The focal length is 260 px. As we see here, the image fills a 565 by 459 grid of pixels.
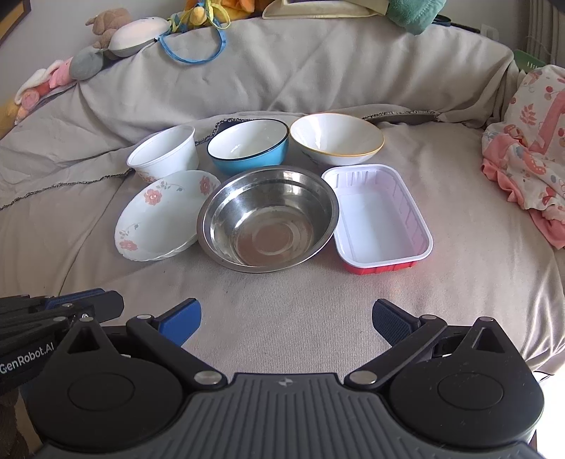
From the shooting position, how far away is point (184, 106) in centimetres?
57.7

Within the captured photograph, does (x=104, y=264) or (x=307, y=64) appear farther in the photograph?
(x=307, y=64)

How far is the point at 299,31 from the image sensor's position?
456 mm

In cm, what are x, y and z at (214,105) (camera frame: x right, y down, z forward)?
(-17.8, -33.1, 58.1)

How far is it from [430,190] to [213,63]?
540mm

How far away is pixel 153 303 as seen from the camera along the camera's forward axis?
30.4 cm

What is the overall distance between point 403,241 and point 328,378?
299 mm

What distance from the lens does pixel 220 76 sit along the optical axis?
528 millimetres

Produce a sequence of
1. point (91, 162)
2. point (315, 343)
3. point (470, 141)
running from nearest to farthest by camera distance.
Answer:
point (315, 343)
point (470, 141)
point (91, 162)

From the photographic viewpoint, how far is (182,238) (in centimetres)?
35.8

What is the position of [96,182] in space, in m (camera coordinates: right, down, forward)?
(-0.505, -0.151, 0.557)

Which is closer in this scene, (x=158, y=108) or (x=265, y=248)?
(x=265, y=248)

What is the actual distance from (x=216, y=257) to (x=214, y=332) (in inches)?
3.33

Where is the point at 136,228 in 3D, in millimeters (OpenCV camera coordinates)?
(-245, -16, 380)

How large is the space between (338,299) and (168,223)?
27.9 cm

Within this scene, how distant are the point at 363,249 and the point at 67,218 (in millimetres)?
655

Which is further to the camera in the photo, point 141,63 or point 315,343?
point 141,63

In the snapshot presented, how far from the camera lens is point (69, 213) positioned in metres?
0.49

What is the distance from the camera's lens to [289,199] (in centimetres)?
35.9

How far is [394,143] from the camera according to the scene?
45.6 centimetres

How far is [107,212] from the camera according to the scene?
46.5cm

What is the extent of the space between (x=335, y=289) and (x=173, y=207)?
0.967ft

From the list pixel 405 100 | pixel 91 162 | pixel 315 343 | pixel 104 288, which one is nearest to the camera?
pixel 315 343
